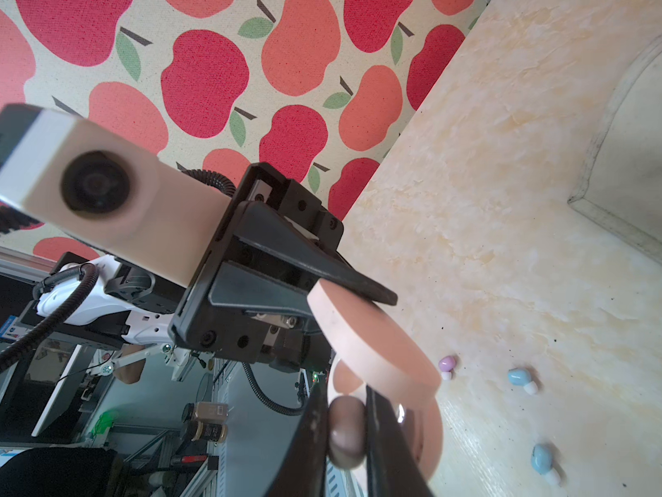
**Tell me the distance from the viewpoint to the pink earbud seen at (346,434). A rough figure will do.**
0.08 m.

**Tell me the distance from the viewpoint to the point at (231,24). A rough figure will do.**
0.51 m.

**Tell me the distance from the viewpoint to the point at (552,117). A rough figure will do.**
0.36 m.

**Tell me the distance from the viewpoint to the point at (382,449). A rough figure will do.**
0.07 m.

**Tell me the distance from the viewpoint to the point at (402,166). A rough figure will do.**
0.59 m.

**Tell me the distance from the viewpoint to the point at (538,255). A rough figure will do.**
0.31 m.

